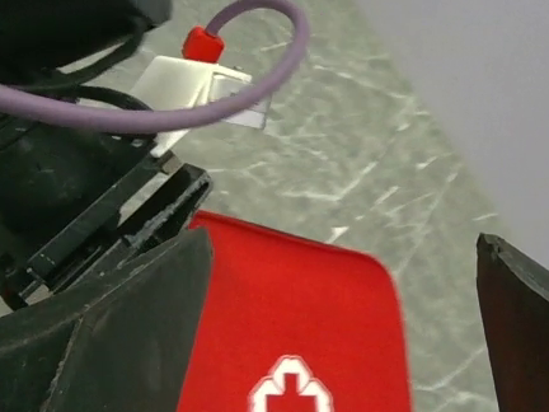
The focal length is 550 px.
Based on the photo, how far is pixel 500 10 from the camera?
0.66 m

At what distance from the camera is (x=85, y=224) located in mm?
255

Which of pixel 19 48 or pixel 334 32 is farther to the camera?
pixel 334 32

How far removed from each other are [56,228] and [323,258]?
0.23 metres

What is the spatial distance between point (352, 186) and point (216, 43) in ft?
1.17

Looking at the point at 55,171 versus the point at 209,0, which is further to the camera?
the point at 209,0

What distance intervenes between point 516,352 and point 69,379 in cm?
7.9

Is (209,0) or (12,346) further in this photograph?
(209,0)

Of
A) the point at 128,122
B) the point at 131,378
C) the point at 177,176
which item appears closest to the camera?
the point at 131,378

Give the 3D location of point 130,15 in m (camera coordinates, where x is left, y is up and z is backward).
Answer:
(0.049, 0.066, -0.197)

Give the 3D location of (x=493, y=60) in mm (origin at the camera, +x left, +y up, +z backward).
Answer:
(-292, 194, -692)

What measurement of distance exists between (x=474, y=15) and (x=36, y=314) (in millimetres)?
713

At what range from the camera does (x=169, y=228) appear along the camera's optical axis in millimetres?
277

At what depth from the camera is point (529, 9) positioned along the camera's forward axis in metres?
0.63

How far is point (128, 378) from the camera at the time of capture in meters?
0.11

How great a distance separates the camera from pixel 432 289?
0.64m

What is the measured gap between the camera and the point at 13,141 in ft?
0.77

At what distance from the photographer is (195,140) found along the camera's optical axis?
55.1 centimetres

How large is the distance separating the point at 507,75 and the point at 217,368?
54.2cm

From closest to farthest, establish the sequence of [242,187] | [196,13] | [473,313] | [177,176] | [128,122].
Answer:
[128,122] < [177,176] < [242,187] < [196,13] < [473,313]

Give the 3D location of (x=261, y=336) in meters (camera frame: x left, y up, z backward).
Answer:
(0.008, -0.091, -0.398)

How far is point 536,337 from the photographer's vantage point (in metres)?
0.09

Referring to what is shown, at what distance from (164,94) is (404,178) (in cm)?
46.4
